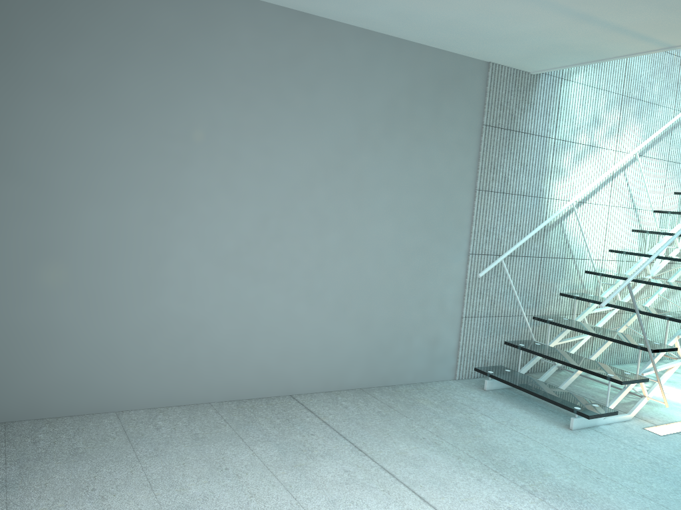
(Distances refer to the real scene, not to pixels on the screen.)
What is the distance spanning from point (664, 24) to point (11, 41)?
2.82 meters

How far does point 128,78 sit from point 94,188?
509 mm

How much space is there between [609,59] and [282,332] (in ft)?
7.75

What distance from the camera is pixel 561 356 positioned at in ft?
11.4

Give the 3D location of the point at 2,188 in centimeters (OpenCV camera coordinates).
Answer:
(-138, -19, 241)

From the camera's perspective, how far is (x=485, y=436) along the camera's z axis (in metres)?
2.84

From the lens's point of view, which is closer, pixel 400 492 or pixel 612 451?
pixel 400 492

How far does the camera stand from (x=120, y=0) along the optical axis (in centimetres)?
256

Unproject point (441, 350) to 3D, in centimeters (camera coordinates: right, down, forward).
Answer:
(63, 72, 367)

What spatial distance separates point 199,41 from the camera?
275 cm

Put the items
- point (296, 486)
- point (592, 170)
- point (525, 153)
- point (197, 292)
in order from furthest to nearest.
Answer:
1. point (592, 170)
2. point (525, 153)
3. point (197, 292)
4. point (296, 486)

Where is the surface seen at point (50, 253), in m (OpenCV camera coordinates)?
(-1.24, 0.08, 2.52)

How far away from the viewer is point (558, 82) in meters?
3.94

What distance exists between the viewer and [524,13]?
8.89 feet

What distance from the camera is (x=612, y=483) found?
246cm

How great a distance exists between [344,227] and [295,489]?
147 centimetres

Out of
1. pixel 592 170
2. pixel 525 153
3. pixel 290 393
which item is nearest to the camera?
pixel 290 393

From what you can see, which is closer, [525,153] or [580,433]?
[580,433]

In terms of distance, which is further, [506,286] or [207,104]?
[506,286]

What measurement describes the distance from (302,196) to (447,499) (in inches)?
63.1

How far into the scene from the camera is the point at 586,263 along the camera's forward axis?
4263 mm

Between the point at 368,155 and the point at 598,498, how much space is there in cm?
196

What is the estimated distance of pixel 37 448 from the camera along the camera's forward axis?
7.50ft
